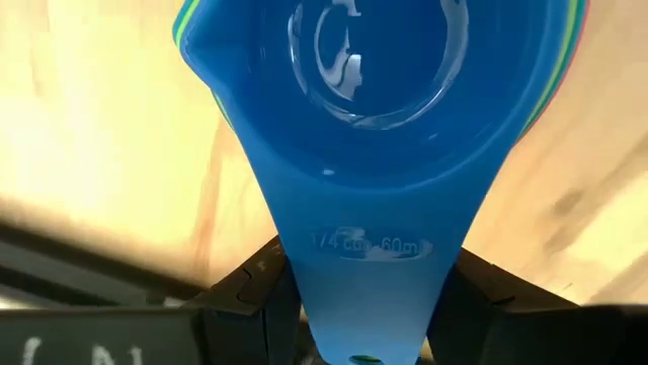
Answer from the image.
**Question:** Please report the distance between the lens and the point at (128, 41). Answer in m. No need to be exact.
**Answer:** It's roughly 0.16 m from the lens.

**Question:** Report the depth value at the point at (130, 195). Answer in m. No need to be exact.
**Answer:** I'd say 0.21 m.

**Question:** Quick one: depth of the point at (140, 68), in m? No need to be exact.
**Answer:** Looks like 0.16 m.

**Question:** What's the camera's distance to the point at (359, 250), in m? No need to be exact.
**Answer:** Roughly 0.07 m from the viewpoint.

**Question:** Camera distance of the point at (611, 166), in m? No need to be exact.
**Answer:** 0.15 m from the camera.

